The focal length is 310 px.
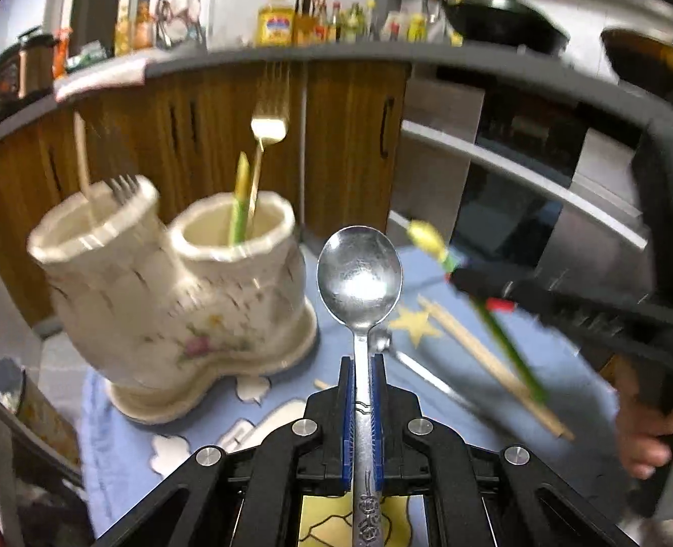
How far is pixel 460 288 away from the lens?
0.172m

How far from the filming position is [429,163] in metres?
0.596

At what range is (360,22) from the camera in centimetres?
101.0

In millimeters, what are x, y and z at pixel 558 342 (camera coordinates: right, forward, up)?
(231, 260, -70)

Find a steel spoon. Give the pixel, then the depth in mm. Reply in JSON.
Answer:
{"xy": [362, 279], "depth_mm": 149}

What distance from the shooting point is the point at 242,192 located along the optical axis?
0.209m

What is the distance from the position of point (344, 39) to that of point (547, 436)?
1402 mm

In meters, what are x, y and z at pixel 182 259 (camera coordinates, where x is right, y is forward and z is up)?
(-0.088, 0.163, 0.009)

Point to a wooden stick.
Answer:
(80, 153)

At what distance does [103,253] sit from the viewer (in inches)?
4.54

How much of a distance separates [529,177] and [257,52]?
0.830 m

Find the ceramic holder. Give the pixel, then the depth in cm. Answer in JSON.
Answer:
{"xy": [176, 299], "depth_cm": 15.8}

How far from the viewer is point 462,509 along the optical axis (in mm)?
45

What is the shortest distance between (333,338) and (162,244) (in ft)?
0.541

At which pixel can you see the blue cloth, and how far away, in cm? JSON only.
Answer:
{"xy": [442, 295], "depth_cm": 31.4}

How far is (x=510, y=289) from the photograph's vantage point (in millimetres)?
137

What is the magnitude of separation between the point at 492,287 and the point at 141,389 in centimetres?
22.0

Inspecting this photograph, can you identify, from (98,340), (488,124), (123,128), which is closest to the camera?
(98,340)

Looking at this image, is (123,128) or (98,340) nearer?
(98,340)

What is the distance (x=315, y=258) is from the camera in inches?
48.70

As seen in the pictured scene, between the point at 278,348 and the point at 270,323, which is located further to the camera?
the point at 278,348
